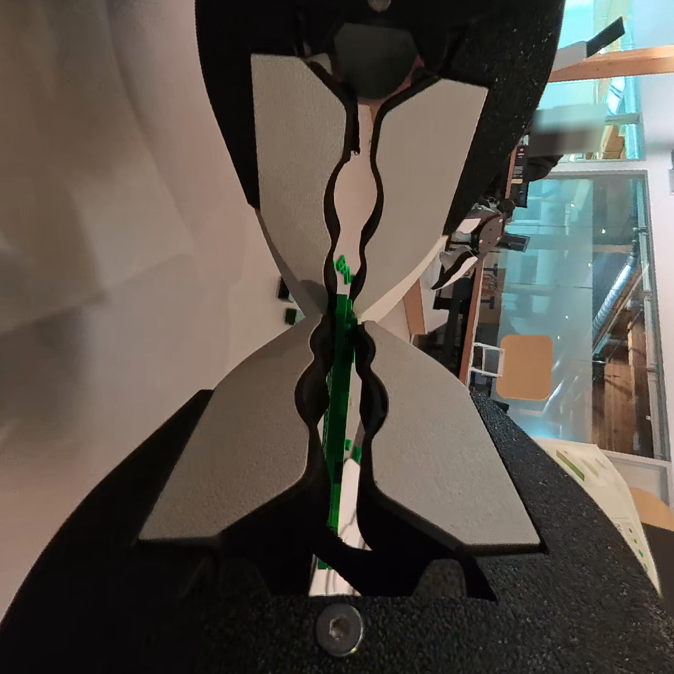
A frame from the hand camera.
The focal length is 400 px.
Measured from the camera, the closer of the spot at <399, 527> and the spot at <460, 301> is the spot at <399, 527>.
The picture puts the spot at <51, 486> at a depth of 0.138 m.
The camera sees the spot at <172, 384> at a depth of 0.187 m.
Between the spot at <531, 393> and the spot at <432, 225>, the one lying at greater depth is the spot at <531, 393>.
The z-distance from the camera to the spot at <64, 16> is 0.130 m.
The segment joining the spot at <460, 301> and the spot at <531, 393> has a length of 0.596 m.
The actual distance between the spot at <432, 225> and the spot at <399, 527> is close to 0.092 m.
